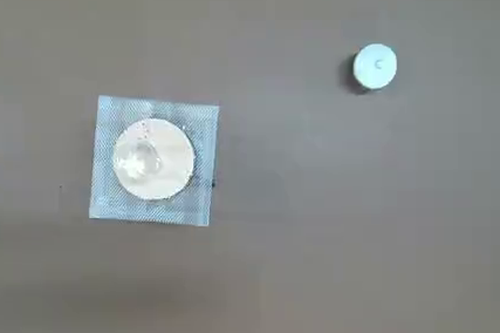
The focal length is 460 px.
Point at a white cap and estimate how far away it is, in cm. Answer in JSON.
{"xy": [375, 67], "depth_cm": 53.8}
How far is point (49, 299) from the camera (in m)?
0.623
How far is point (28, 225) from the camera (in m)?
0.611
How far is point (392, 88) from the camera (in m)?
0.577
